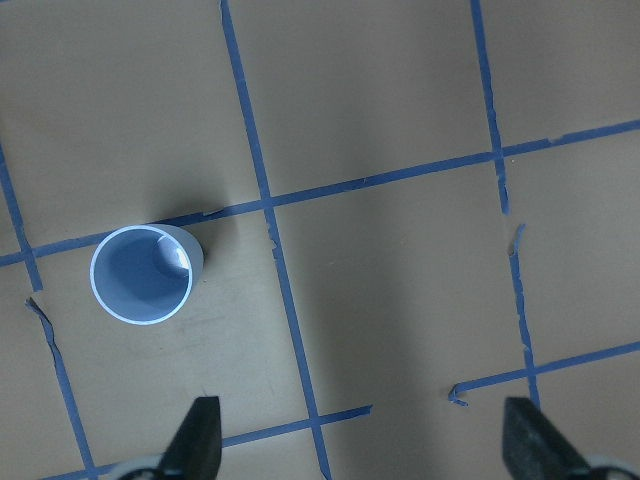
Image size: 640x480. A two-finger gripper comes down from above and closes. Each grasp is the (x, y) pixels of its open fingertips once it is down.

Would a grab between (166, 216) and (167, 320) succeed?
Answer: Yes

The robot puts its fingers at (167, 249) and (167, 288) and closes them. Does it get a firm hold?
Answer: No

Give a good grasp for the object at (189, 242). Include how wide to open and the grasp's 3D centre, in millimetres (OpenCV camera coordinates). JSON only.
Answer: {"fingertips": [[120, 224], [179, 314]], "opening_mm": 90, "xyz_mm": [-146, 24, 394]}

